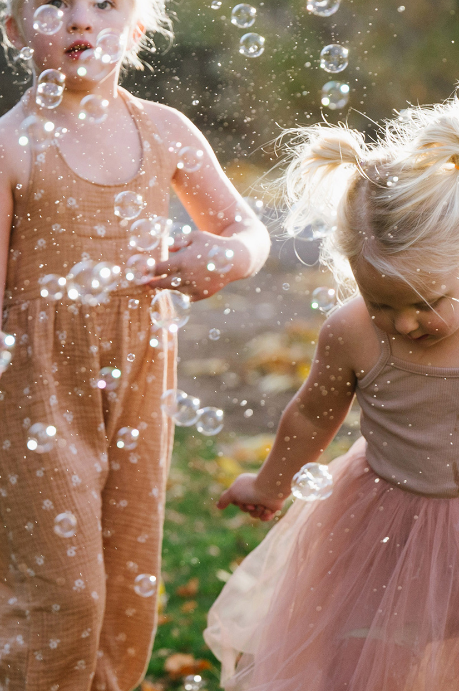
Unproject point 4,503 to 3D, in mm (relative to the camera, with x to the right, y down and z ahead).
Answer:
(-433, 304, 2604)

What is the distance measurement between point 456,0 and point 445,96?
1.06m

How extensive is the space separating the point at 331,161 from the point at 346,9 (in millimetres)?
9830

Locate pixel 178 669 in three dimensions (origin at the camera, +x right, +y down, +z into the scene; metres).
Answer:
(-0.14, 0.90, 3.73)

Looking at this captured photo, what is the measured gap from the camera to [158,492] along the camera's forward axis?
274 centimetres

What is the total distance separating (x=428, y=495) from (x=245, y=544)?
2191mm

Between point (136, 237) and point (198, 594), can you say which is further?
point (198, 594)

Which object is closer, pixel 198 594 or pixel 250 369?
pixel 198 594

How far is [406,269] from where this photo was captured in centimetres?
228

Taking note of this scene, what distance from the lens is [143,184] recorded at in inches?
103

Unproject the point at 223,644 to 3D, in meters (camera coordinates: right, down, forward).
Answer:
(-0.01, 0.59, 2.67)

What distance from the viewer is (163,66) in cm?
380

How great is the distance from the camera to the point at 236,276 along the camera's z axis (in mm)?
2527

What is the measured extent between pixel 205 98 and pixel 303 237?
1.14m

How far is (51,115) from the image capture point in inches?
101

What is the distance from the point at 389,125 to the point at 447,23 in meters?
9.30

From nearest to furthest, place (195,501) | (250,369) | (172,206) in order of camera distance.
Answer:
(172,206) → (195,501) → (250,369)

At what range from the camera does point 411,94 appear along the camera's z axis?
10057 mm

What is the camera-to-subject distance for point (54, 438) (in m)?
2.58

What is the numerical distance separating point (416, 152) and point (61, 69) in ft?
2.23

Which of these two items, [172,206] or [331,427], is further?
[172,206]

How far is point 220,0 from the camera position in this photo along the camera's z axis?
959 centimetres

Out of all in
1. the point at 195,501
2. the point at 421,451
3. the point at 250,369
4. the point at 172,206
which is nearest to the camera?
the point at 421,451
